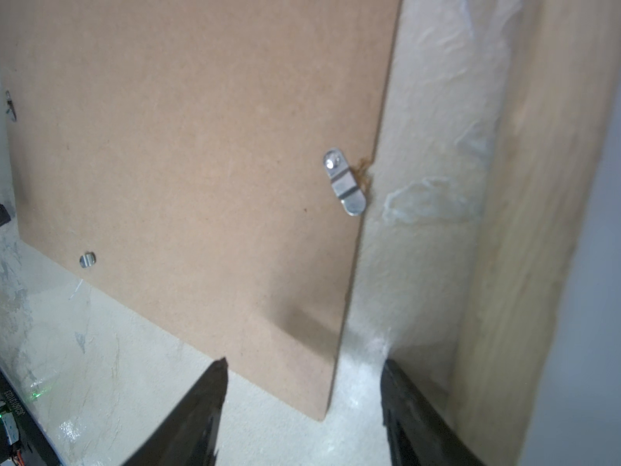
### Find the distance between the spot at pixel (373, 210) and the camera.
0.091 meters

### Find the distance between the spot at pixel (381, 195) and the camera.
0.089 meters

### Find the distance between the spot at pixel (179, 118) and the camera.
0.121 meters

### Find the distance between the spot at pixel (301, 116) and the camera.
0.096 meters

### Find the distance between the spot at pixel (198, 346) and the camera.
0.144 meters

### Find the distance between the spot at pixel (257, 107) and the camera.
0.103 meters

